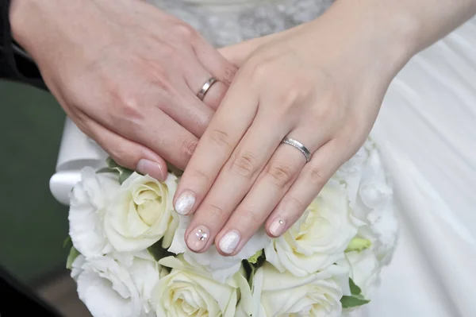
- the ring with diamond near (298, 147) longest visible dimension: 1.8 cm
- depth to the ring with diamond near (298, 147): 37.9 cm
